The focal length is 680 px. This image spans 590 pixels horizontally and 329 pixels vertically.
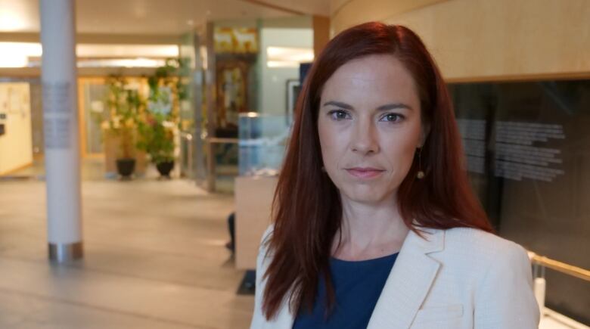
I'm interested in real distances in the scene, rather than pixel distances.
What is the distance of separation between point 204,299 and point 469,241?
6.01 metres

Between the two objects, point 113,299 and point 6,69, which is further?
point 6,69

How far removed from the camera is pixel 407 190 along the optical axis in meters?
1.79

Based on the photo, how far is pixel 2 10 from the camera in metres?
12.9

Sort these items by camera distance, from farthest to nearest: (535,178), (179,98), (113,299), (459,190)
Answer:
(179,98) → (113,299) → (535,178) → (459,190)

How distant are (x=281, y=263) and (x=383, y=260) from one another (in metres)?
0.37

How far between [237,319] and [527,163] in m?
3.43

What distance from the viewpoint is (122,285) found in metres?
7.81

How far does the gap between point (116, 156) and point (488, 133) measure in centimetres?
1531

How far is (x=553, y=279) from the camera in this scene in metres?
4.11

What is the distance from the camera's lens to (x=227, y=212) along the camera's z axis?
42.2 feet

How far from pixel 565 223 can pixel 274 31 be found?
37.1ft

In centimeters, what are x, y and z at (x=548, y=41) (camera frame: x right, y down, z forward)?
(124, -60, 334)

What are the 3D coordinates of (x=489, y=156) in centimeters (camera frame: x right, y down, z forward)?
(131, -5, 463)

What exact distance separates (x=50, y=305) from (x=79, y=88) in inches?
664

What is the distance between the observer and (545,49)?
3361 millimetres

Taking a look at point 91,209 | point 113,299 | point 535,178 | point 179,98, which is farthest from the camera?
point 179,98

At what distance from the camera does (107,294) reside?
7.45 metres

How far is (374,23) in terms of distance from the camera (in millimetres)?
1727

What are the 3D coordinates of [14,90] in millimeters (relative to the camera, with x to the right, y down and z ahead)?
(-7788, -2060, 19016)

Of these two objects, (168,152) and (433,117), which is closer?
(433,117)

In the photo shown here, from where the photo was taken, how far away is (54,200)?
891 cm

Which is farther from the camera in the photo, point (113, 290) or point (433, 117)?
point (113, 290)
